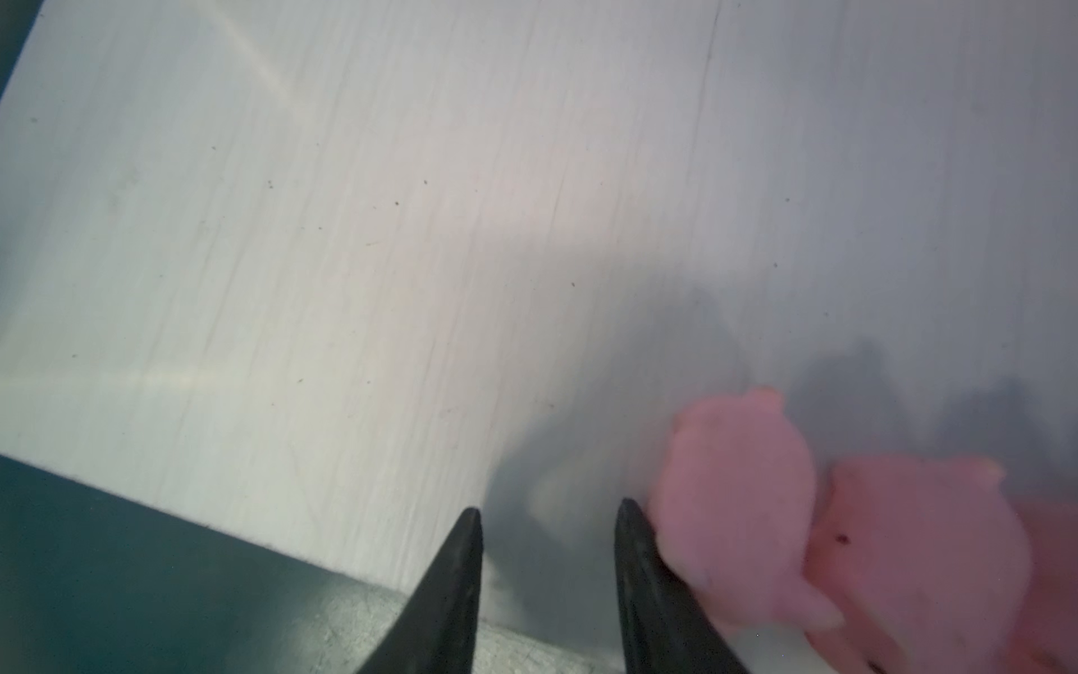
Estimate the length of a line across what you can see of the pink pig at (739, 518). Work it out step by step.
Physical size ≈ 3.2 cm
Edge pixels: (656, 534), (814, 505)
Size in the image = sqrt((814 - 656)^2 + (534 - 505)^2) = 161 px
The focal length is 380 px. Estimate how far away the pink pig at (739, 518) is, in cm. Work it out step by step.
Distance from the camera = focal length * physical size / size in the image = 380 * 3.2 / 161 = 7.6 cm
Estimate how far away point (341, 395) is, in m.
0.106
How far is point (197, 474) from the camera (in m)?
0.106
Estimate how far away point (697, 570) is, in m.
0.069
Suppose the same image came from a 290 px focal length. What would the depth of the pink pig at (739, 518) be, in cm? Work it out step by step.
Distance from the camera = focal length * physical size / size in the image = 290 * 3.2 / 161 = 5.8 cm
